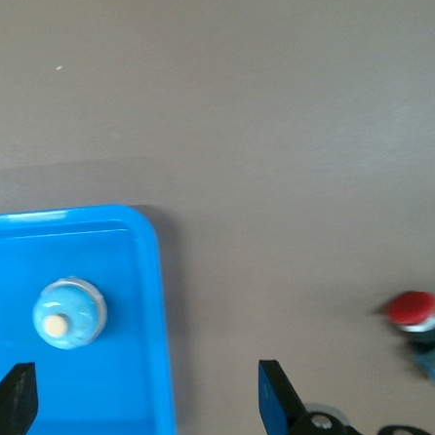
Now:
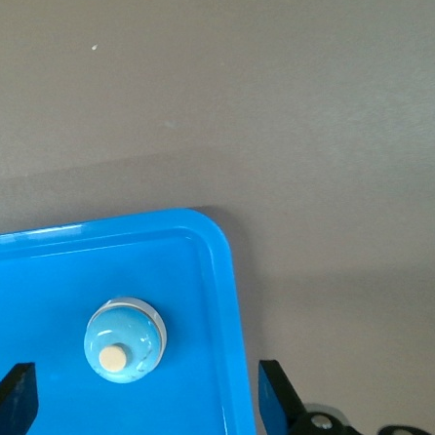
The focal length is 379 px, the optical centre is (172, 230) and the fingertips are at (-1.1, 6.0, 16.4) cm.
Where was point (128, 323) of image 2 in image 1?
[72, 299]
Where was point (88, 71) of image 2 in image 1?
[52, 87]
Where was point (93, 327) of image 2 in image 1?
[42, 299]
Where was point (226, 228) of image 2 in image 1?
[157, 225]
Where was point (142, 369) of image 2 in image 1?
[81, 337]
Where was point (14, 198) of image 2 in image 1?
out of view
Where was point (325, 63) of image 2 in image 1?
[245, 95]
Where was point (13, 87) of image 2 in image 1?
out of view
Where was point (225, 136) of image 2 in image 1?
[163, 148]
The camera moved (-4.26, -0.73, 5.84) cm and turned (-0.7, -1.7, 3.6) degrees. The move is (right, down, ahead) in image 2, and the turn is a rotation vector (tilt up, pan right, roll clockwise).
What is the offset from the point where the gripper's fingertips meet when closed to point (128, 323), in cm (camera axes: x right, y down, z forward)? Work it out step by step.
In image 1: (72, 299)
Lens distortion: small
With the camera's turn undone = (72, 299) rotated by (0.7, 1.7, -3.6) degrees = (88, 299)
Parallax in x = 88 − 128 = -40 px
Pixels from centre = 88 − 172 = -84 px
Depth = (focal length × move right − pixels from centre × move ahead) ÷ parallax = (379 × (-4.26) − (-84) × 5.84) ÷ (-40) = (-1614.54 − (-490.56)) ÷ (-40) = -1123.98 ÷ (-40) = 28.1 cm
Right of the camera = (x − centre x) × depth ÷ focal length = (128 − 172) × 28.1 ÷ 379 = -3.3 cm
Down from the camera = (y − centre y) × depth ÷ focal length = (323 − 230) × 28.1 ÷ 379 = 6.9 cm
From the fingertips = (right, down, depth) − fingertips = (-3.3, 6.9, 28.1) − (-1.1, 6.0, 16.4) = (-2.2, 0.9, 11.7) cm
Between the fingers? no
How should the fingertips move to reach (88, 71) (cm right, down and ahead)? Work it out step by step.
In image 1: (52, 87)
Lens distortion: small
With the camera's turn undone = (52, 87) rotated by (0.7, 1.7, -3.6) degrees = (55, 90)
Parallax in x = 55 − 88 = -33 px
Pixels from centre = 55 − 172 = -117 px
Depth = (focal length × move right − pixels from centre × move ahead) ÷ parallax = (379 × (-4.26) − (-117) × 5.84) ÷ (-33) = (-1614.54 − (-683.28)) ÷ (-33) = -931.26 ÷ (-33) = 28.2 cm
Right of the camera = (x − centre x) × depth ÷ focal length = (88 − 172) × 28.2 ÷ 379 = -6.3 cm
Down from the camera = (y − centre y) × depth ÷ focal length = (71 − 230) × 28.2 ÷ 379 = -11.8 cm
From the fingertips = (right, down, depth) − fingertips = (-6.3, -11.8, 28.2) − (-1.1, 6.0, 16.4) = (-5.2, -17.8, 11.8) cm
Between the fingers? no
